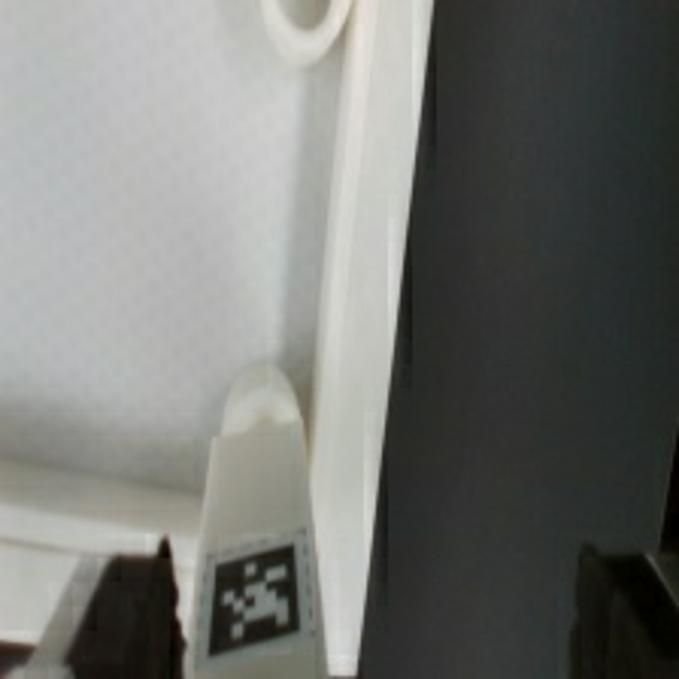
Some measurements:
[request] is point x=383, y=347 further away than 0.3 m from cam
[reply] nope
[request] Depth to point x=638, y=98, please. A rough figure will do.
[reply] Around 22 cm.
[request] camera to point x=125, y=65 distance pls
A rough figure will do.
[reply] I'd say 18 cm.
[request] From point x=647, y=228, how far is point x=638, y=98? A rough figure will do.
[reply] Around 4 cm.
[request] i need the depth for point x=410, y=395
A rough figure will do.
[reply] Around 22 cm.
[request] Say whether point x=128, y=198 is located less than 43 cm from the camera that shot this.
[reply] yep
